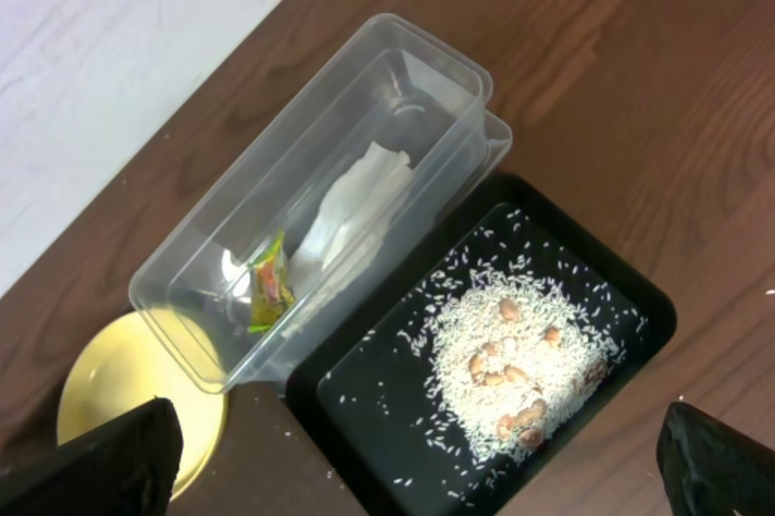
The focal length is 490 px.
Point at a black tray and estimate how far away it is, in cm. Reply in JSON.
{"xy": [362, 367], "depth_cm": 42.9}
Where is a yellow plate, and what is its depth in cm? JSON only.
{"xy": [126, 371], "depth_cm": 48.6}
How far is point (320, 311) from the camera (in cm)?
38.9
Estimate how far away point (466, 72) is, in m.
0.372
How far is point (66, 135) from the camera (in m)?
0.502
